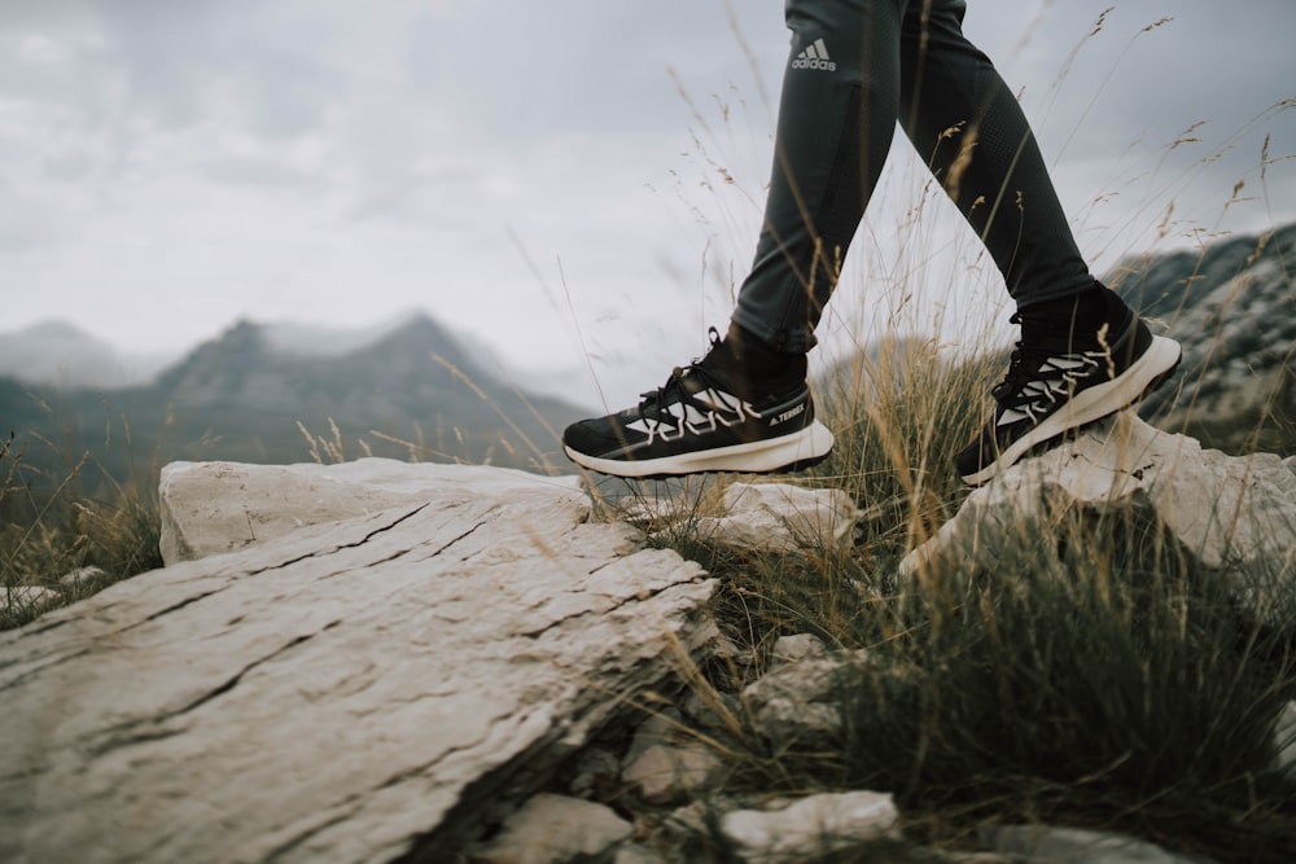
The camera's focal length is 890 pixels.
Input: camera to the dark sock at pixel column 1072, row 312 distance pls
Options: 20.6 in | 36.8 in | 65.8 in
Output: 36.8 in
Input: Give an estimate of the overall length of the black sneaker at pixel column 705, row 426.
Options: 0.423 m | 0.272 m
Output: 0.272 m
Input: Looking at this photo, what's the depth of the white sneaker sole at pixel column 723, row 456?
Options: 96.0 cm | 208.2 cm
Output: 96.0 cm
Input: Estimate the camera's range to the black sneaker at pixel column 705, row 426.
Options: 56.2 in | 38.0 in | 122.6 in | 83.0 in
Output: 38.0 in
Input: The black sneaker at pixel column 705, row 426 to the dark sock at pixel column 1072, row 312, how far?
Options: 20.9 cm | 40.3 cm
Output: 40.3 cm
